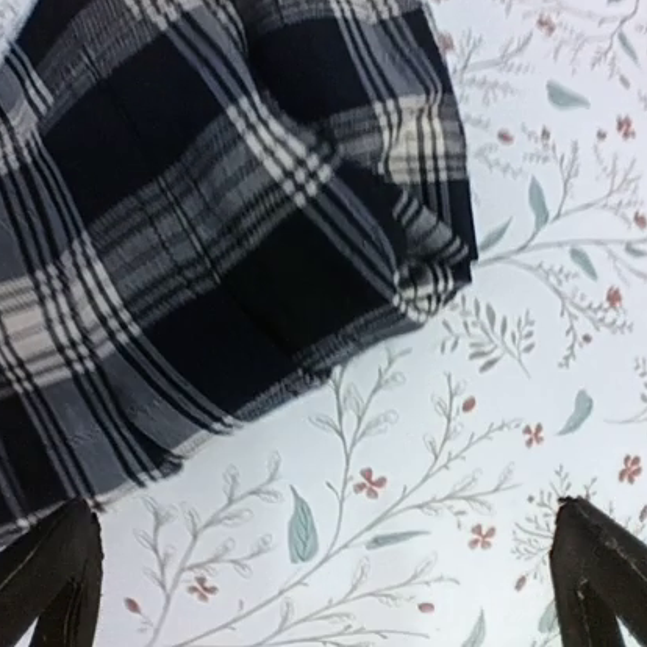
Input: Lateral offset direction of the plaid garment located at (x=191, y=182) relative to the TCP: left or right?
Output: left
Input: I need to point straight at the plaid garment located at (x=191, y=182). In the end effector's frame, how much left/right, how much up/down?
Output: 4.3 centimetres to the left, then 4.0 centimetres up.
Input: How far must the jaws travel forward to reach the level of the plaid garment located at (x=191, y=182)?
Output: 9.9 centimetres.
